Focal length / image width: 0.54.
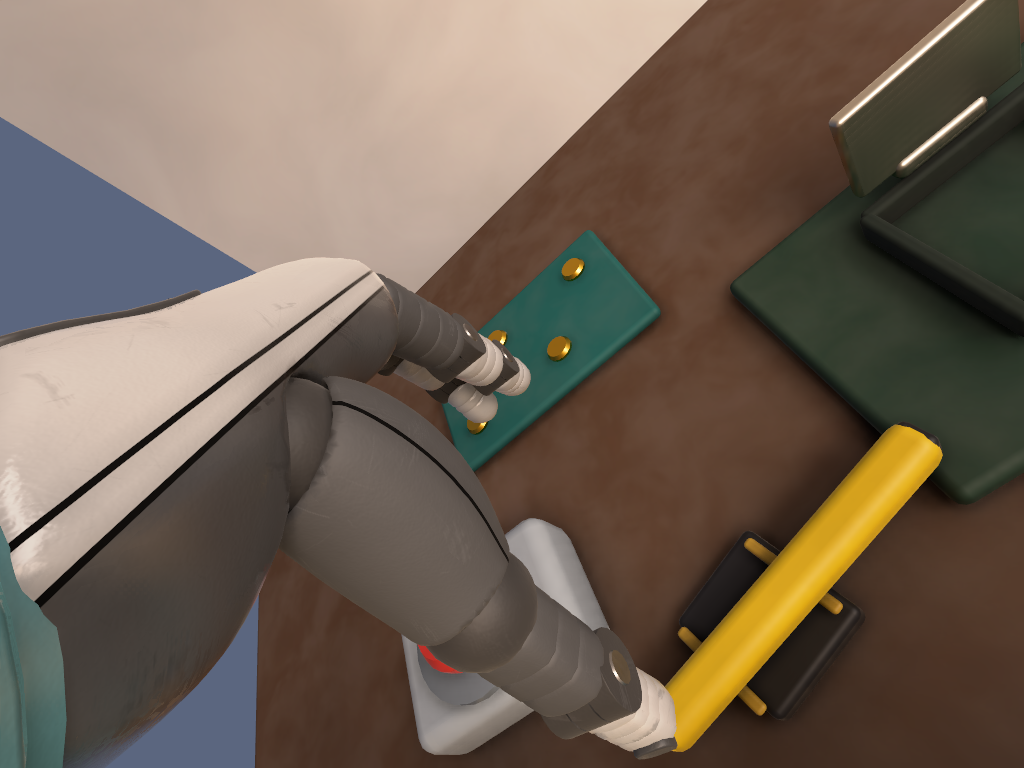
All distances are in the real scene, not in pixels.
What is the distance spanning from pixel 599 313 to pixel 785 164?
0.537 ft

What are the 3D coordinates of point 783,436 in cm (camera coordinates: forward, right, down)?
(31.6, 15.1, 2.9)

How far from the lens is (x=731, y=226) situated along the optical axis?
1.326 feet

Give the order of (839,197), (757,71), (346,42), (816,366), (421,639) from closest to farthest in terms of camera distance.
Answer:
(421,639)
(816,366)
(839,197)
(757,71)
(346,42)

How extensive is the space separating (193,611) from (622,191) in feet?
1.627

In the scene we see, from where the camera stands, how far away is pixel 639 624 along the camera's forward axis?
32.1 cm

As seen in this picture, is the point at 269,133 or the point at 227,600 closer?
the point at 227,600

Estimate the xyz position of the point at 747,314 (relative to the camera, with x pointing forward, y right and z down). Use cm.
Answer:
(36.5, 15.1, -4.5)

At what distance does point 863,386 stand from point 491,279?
14.19 inches

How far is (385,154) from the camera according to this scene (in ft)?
4.201

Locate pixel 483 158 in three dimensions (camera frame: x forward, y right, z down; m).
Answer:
(1.353, -0.068, -0.537)

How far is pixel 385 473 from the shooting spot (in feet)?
0.274

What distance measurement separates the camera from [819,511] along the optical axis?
25.2 cm

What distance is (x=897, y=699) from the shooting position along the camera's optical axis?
0.238 m

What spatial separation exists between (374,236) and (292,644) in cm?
107.6

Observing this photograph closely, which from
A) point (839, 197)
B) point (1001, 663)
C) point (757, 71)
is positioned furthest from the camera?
point (757, 71)

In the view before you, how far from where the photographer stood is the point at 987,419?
0.248 meters

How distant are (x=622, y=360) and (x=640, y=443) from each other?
2.74 inches

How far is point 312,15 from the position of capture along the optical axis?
1077 millimetres

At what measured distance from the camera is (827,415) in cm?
30.6

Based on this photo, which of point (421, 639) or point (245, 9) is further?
point (245, 9)

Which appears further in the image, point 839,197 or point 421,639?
point 839,197

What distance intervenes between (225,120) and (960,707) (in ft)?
4.465
